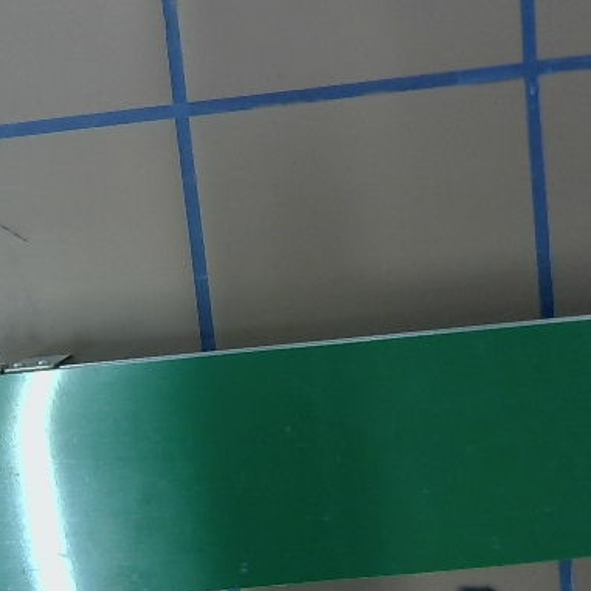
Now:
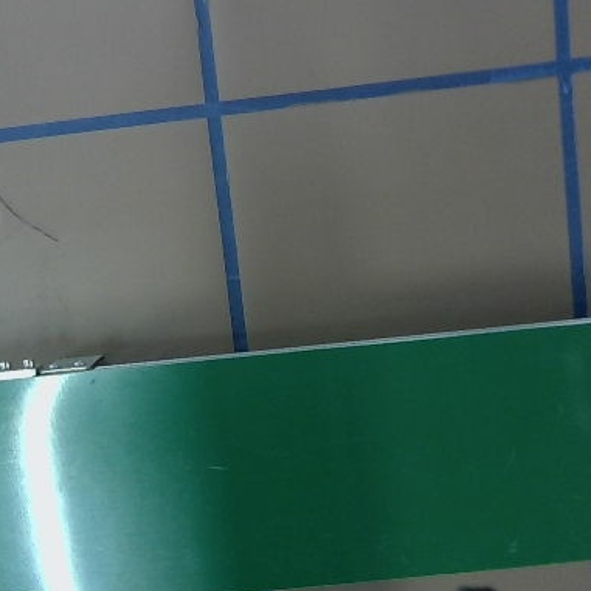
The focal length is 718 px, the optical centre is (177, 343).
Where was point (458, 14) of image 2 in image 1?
[425, 16]
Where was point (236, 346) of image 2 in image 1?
[203, 345]
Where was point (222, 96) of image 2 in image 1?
[190, 97]
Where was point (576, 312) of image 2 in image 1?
[544, 312]
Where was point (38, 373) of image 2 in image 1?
[1, 371]
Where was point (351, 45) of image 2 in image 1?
[318, 46]
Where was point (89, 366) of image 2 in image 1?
[53, 365]
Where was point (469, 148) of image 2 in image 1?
[436, 149]
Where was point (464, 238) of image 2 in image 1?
[431, 238]
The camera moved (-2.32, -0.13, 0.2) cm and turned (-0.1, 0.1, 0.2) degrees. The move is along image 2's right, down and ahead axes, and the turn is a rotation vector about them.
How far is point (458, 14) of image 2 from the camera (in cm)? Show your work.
Match in image 1: (425, 16)
Lens distortion: small
With the camera's turn undone = (425, 16) rotated by (0.1, -0.1, -0.2) degrees = (423, 14)
Disparity in x = 423 - 458 = -35 px
Pixels from centre = 423 - 177 = 246 px
Depth = (focal length * move right - pixels from centre * move ahead) / disparity = (718 * (-2.32) - 246 * 0.2) / (-35) = (-1665.76 - 49.2) / (-35) = -1714.96 / (-35) = 49.0 cm
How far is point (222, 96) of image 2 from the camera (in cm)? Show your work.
Match in image 1: (190, 97)
Lens distortion: small
With the camera's turn undone = (190, 97) rotated by (0.1, -0.1, -0.2) degrees = (188, 96)
Disparity in x = 188 - 222 = -34 px
Pixels from centre = 188 - 177 = 11 px
Depth = (focal length * move right - pixels from centre * move ahead) / disparity = (718 * (-2.32) - 11 * 0.2) / (-34) = (-1665.76 - 2.2) / (-34) = -1667.96 / (-34) = 49.1 cm
